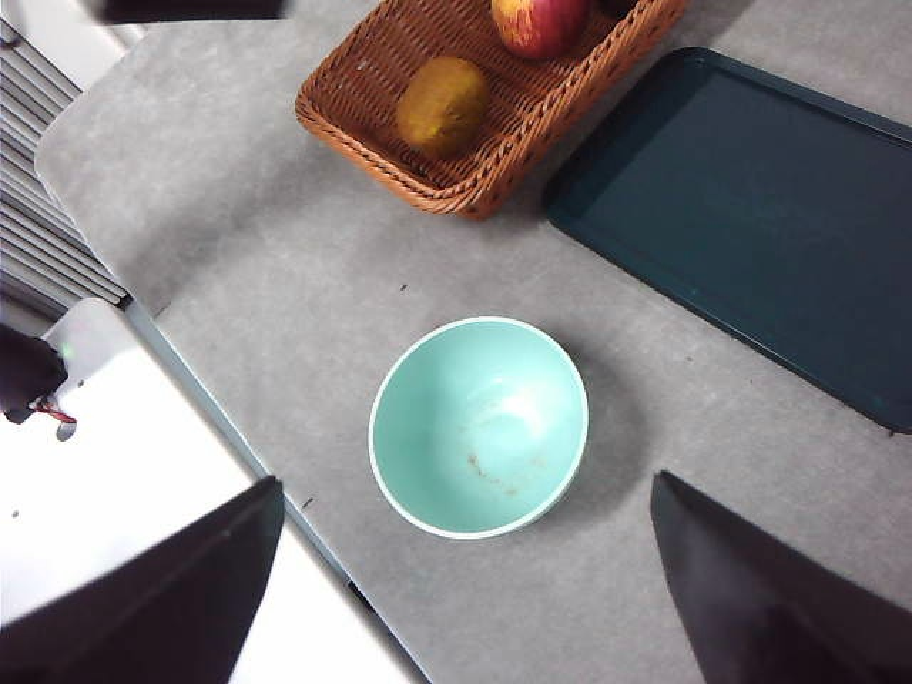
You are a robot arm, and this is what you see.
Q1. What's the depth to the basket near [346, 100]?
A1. 19.8in.

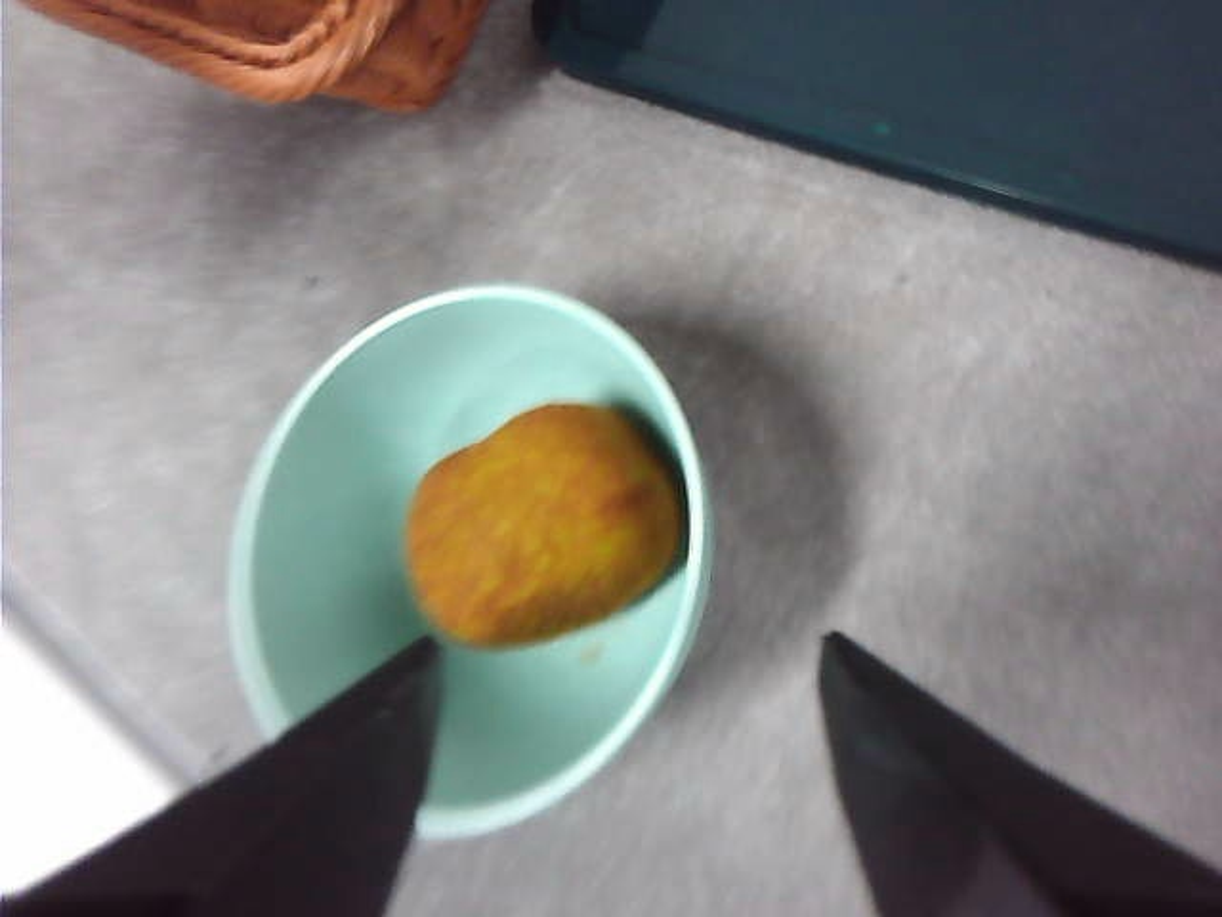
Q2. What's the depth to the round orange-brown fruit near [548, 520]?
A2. 7.8in.

